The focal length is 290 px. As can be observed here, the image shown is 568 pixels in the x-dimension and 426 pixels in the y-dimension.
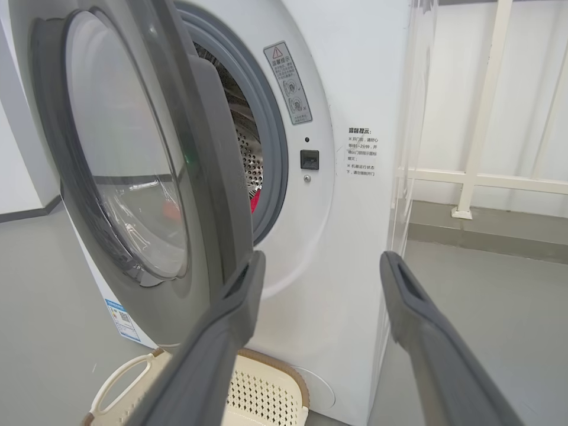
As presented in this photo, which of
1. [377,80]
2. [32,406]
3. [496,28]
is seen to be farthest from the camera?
[496,28]

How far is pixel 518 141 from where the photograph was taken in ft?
3.29

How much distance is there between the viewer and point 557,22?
854mm

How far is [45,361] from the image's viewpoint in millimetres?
697

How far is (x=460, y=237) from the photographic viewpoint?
3.330 feet

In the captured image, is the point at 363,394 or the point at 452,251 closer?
the point at 363,394

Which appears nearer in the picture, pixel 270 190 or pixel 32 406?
pixel 270 190

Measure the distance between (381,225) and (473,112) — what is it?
3.329ft

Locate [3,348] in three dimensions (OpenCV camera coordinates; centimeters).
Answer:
(-70.6, 34.2, 74.1)

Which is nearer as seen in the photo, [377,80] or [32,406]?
[377,80]

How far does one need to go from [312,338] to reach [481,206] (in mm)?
1124

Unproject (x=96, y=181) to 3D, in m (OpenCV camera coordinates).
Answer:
(-0.286, -0.048, 0.473)

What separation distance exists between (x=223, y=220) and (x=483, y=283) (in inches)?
36.51

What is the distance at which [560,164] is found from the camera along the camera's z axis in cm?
95.6

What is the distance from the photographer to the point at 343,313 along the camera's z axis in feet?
1.23

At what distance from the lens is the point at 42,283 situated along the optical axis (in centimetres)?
102.8

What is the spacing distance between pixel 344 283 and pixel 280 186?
0.478ft

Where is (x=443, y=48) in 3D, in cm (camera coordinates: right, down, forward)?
(57.5, -59.8, 102.7)

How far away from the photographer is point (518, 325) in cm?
65.7

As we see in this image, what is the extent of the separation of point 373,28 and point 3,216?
2.16 meters

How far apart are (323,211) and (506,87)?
1.07 metres

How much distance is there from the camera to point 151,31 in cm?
16.5

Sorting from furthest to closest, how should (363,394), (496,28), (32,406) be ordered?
1. (496,28)
2. (32,406)
3. (363,394)
